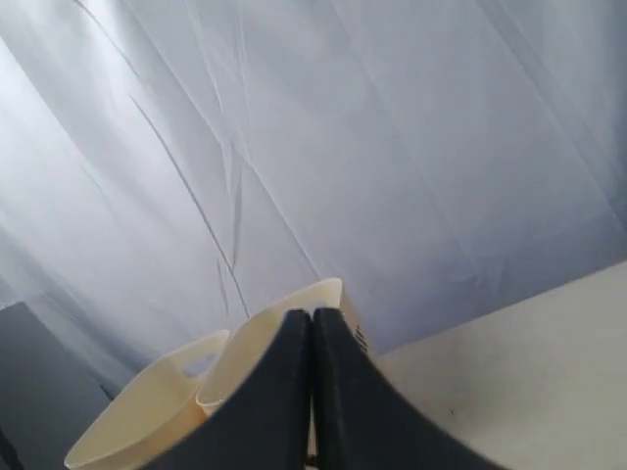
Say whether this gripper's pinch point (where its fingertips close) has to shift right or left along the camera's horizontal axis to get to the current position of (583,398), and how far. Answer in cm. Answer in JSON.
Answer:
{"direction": "right", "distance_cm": 26.4}

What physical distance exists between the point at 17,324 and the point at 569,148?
1163 mm

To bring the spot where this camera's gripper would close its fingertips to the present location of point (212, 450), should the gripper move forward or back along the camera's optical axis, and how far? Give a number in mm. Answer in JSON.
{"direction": "back", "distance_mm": 58}

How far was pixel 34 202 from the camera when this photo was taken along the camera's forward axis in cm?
92.7

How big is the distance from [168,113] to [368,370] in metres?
0.804

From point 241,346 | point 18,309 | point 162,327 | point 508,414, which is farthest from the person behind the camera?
point 18,309

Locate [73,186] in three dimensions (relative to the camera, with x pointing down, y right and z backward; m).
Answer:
(-0.050, -0.439, -0.898)

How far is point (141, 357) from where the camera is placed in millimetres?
1017

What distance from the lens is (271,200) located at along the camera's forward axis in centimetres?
83.7

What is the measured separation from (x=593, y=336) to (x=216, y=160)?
1.985 ft

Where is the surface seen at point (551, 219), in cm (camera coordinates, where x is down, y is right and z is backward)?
(1.0, 37.3, -75.9)

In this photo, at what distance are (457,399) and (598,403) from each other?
0.150m

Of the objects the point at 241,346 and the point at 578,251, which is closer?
the point at 241,346

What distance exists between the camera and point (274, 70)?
0.772m

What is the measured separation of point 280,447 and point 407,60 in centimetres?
73.7

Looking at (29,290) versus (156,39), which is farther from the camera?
(29,290)

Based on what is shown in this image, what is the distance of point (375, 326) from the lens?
0.869 meters

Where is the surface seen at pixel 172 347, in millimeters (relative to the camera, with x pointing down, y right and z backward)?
(272, -282, -986)

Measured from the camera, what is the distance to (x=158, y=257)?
0.916 m

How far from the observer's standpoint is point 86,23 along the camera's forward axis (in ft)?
2.634

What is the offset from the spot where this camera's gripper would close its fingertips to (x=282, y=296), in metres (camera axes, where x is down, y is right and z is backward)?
(0.120, -0.053, -0.762)

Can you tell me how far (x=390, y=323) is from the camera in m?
0.862

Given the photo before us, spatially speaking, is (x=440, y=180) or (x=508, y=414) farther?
(x=440, y=180)

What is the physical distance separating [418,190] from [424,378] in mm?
297

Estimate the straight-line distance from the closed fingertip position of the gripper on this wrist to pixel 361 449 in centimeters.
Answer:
5.9

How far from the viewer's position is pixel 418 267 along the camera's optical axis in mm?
822

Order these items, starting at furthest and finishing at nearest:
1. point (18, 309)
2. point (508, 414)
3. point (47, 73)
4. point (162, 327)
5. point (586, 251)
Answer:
point (18, 309) > point (162, 327) > point (47, 73) > point (586, 251) > point (508, 414)
